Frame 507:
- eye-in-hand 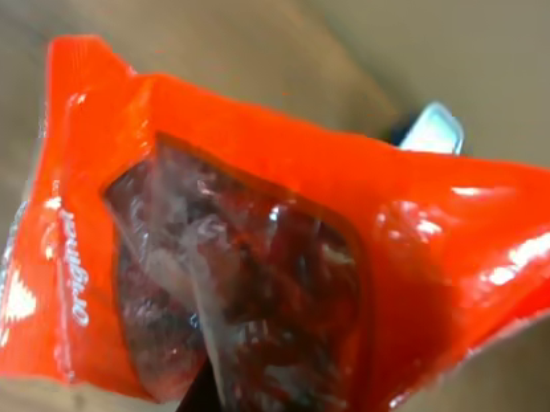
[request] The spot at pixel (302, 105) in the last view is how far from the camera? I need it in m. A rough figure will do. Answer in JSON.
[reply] {"answer_m": 0.55}
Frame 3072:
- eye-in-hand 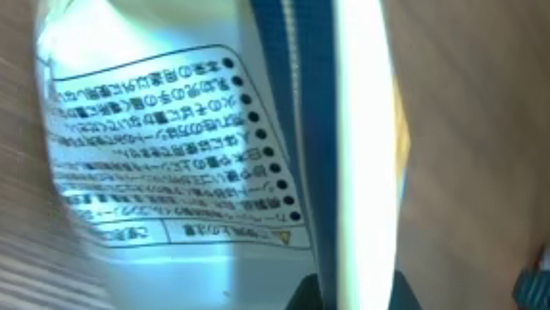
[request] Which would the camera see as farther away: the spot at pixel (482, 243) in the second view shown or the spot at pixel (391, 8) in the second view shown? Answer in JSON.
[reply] {"answer": "spot at pixel (482, 243) in the second view shown"}
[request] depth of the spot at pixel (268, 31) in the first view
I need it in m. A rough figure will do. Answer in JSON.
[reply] {"answer_m": 0.53}
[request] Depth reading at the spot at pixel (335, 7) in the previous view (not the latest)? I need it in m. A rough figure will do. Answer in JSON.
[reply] {"answer_m": 0.56}
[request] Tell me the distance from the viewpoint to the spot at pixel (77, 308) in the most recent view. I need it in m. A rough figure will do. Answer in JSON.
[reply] {"answer_m": 0.34}
